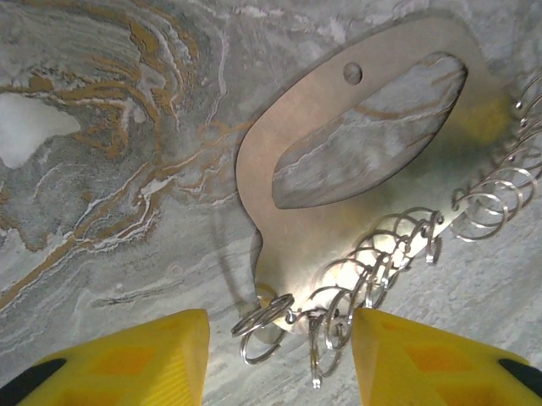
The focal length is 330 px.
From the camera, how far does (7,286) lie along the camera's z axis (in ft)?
0.297

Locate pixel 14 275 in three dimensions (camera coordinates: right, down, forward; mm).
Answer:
(-72, 20, 91)

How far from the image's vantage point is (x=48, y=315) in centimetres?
9.4

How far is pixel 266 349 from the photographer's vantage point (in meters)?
0.118

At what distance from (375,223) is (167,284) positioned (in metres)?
0.080

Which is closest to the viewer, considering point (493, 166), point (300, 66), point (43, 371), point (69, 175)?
point (43, 371)

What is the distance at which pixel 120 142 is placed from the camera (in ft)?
0.322

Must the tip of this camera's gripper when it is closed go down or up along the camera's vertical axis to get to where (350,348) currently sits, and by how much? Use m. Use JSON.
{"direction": "down", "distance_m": 0.022}

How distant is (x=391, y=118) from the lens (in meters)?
0.131

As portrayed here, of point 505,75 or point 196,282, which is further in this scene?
point 505,75

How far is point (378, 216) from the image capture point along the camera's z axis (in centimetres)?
13.1

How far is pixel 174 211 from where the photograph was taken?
105 millimetres

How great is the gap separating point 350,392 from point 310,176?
0.289 ft

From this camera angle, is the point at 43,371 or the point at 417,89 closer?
the point at 43,371

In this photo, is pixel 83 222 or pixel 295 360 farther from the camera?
pixel 295 360

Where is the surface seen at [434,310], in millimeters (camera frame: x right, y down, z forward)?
(70, 47, 145)

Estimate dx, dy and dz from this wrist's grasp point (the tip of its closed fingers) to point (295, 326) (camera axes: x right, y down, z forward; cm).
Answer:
(0.6, 1.0, 2.8)

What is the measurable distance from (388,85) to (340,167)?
39mm

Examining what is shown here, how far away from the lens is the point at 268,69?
11.3 centimetres

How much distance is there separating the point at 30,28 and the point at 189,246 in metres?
0.075

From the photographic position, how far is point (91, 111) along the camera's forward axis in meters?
0.095

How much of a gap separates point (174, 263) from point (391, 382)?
0.232 ft

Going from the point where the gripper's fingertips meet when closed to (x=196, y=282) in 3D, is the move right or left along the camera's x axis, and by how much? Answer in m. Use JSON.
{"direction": "left", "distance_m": 0.027}

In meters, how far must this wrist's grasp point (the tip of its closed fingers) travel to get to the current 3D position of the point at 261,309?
0.023

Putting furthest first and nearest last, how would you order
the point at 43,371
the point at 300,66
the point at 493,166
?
the point at 493,166
the point at 300,66
the point at 43,371

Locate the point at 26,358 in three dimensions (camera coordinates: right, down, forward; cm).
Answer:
(-7.0, 4.4, 9.3)
